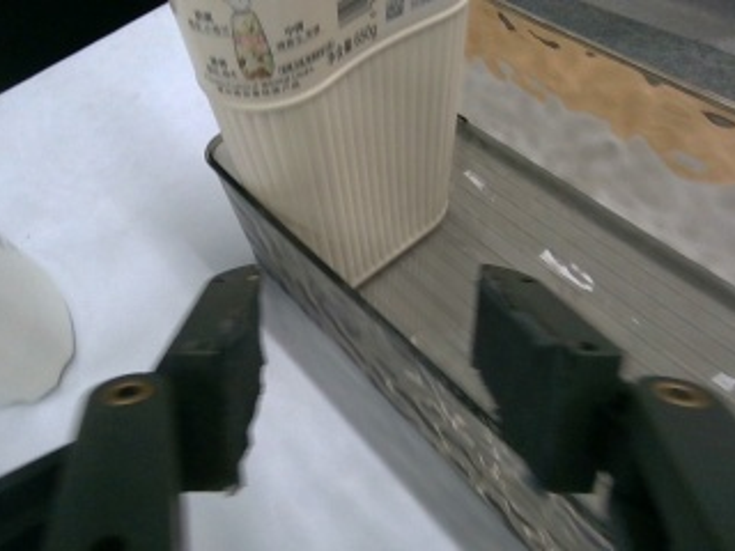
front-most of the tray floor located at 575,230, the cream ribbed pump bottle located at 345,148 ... cream ribbed pump bottle
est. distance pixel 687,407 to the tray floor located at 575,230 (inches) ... 7.8
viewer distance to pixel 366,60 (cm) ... 15.5
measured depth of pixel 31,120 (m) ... 0.333
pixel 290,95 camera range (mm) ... 142
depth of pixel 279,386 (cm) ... 22.0
